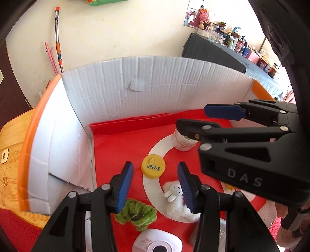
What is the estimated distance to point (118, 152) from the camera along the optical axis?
0.15m

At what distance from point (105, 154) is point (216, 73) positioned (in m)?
0.19

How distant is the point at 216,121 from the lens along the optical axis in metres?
0.21

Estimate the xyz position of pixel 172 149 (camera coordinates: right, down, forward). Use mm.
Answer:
(25, 21, 171)

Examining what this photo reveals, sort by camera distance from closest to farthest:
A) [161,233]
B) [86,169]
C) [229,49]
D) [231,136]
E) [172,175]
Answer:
[231,136] → [161,233] → [86,169] → [172,175] → [229,49]

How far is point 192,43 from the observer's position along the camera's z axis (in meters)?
0.80

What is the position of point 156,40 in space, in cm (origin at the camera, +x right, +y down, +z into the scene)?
(1.0, -83.1, 80.5)

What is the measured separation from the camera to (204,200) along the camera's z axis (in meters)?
0.07

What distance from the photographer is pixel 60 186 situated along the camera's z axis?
6.1cm

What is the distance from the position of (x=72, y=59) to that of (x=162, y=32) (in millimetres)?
821

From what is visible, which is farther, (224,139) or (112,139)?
(112,139)

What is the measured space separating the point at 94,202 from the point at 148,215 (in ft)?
0.19

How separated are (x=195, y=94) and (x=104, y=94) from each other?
0.12 m

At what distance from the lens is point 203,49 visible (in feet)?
2.30

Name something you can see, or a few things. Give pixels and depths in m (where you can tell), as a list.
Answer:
- wooden tabletop (11, 139)
- red liner (116, 147): 0.159 m

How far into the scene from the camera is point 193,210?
63 millimetres

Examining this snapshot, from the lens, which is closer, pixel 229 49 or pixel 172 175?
pixel 172 175

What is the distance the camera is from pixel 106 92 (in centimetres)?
11.4
